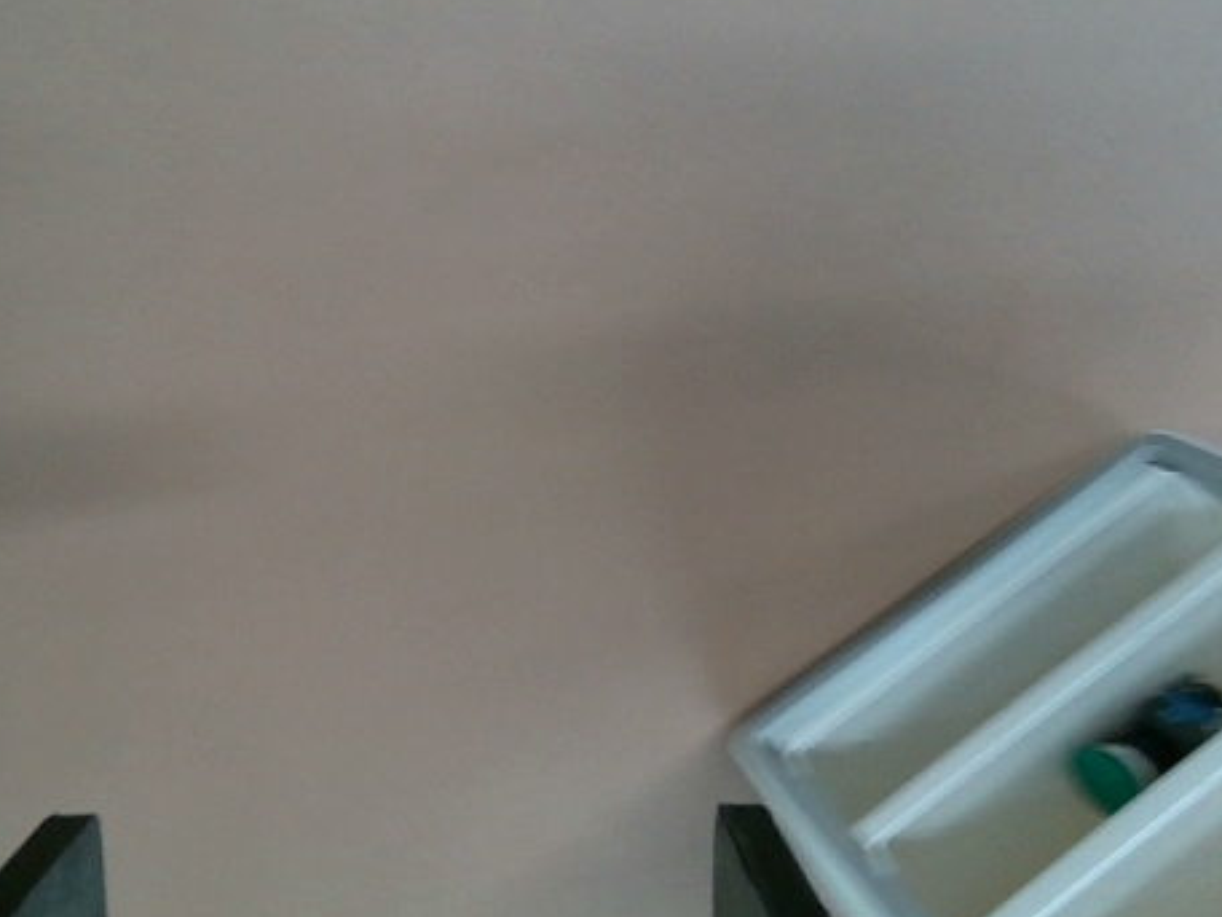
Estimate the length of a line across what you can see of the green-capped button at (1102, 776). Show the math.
True span ~ 3.1 cm
Edges: (1084, 795), (1132, 748)
Span in pixels = sqrt((1132 - 1084)**2 + (795 - 748)**2) = 67 px
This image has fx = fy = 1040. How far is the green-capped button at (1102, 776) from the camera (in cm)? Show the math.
Depth = focal length * true span / span in pixels = 1040 * 3.1 / 67 = 48.1 cm
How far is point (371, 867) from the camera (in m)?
0.496
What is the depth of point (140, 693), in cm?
41.4
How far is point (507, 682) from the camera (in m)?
0.474
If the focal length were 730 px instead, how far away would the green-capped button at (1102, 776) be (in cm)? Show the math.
Depth = focal length * true span / span in pixels = 730 * 3.1 / 67 = 33.8 cm
